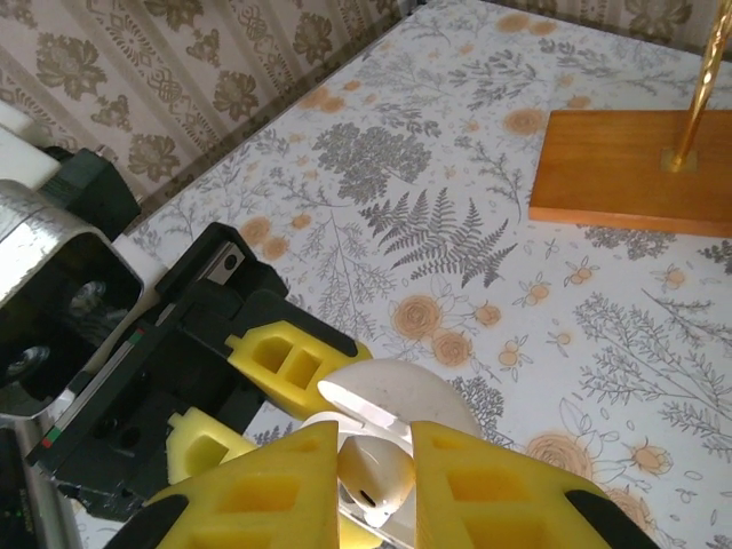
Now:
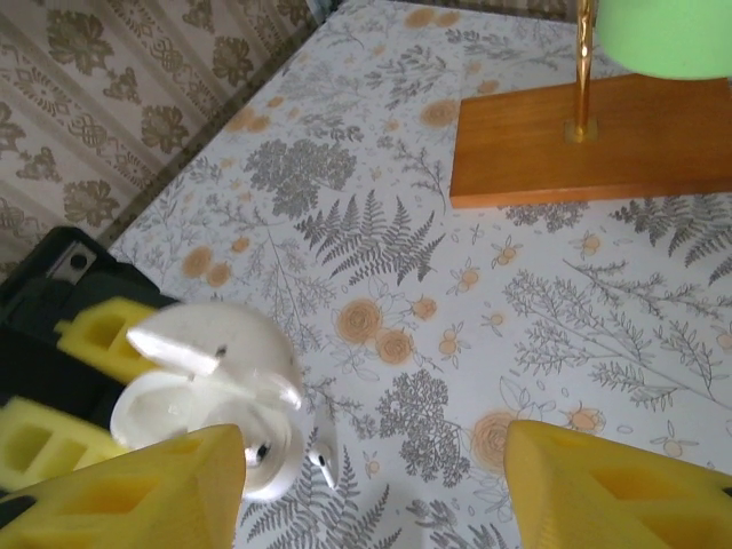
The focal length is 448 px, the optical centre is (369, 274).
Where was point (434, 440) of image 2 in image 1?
hidden
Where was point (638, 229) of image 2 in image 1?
[729, 271]
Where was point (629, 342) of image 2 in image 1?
[707, 386]
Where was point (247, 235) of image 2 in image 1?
[309, 212]
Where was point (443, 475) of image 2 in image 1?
hidden
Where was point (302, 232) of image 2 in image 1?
[367, 219]
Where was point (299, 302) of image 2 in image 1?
[355, 288]
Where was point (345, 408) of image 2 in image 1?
hidden
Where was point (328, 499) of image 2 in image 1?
hidden
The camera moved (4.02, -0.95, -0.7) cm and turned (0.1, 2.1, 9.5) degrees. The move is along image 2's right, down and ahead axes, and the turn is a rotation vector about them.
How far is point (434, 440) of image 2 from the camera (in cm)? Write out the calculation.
Match in image 1: hidden, so can't triangulate
Estimated depth: about 31.3 cm
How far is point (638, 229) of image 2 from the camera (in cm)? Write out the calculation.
Match in image 1: (729, 271)
Lens distortion: small
Without the rotation = (729, 271) rotated by (-0.1, -2.1, -9.5) degrees = (698, 215)
Disparity in x = 698 - 638 = 60 px
Pixels from centre = 698 - 369 = 329 px
Depth = (focal length * move right - pixels from centre * move ahead) / disparity = (448 * 4.02 - 329 * (-0.7)) / 60 = (1800.96 - (-230.3)) / 60 = 2031.26 / 60 = 33.9 cm
